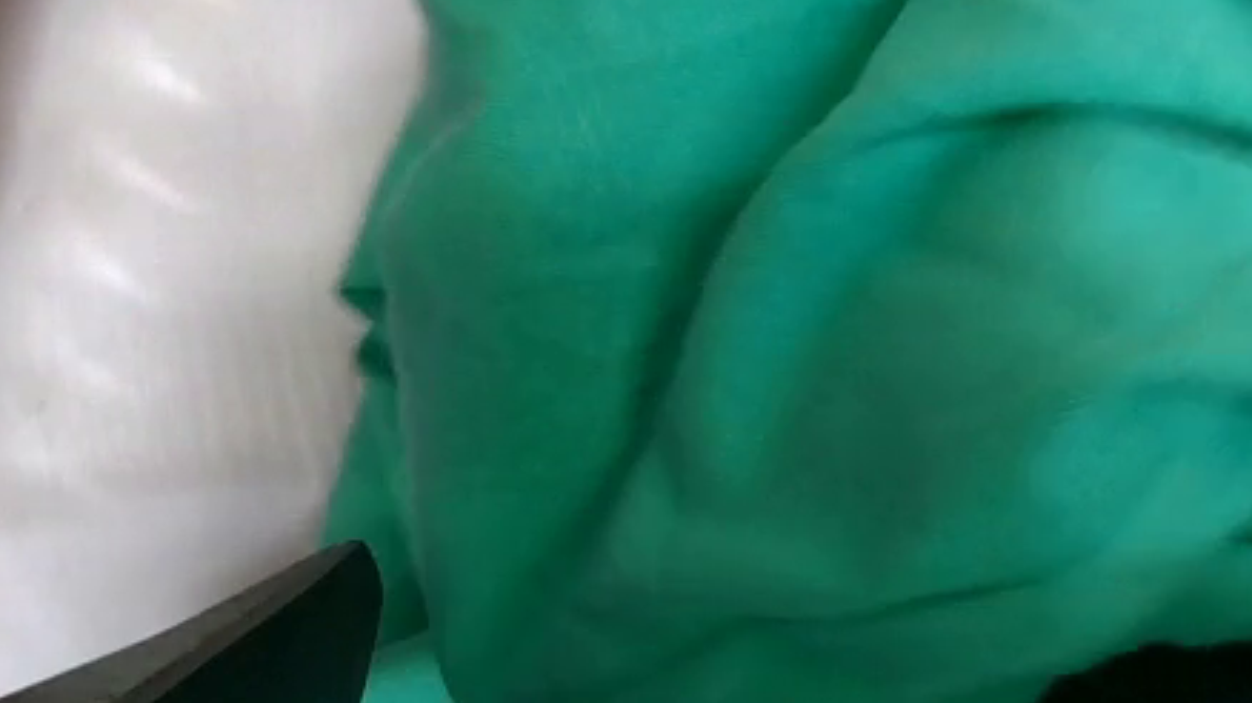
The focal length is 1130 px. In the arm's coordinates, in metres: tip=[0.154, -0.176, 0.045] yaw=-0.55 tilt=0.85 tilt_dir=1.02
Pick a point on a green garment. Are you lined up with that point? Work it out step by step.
Green garment: pixel (1150, 181)
Spot straight below the gripper: (697, 569)
Gap right in the image ≈ 0.040 m
Gap up in the image ≈ 0.041 m
Image right, in the arm's axes = (cos(yaw), sin(yaw)) = (cos(-0.55), sin(-0.55)) = (0.853, -0.523)
Image up, in the arm's axes = (-sin(yaw), cos(yaw)) = (0.523, 0.853)
Move = gap right × image right + gap up × image up = 0.040 × (0.853, -0.523) + 0.041 × (0.523, 0.853) = (0.056, 0.014) m
Target = tip + move = (0.154, -0.176) + (0.056, 0.014) = (0.210, -0.162) m
Length of the move = √(0.056² + 0.014²) = 0.058 m
Lined up (within 0.02 m)? 0.058 ≥ 0.02, so no
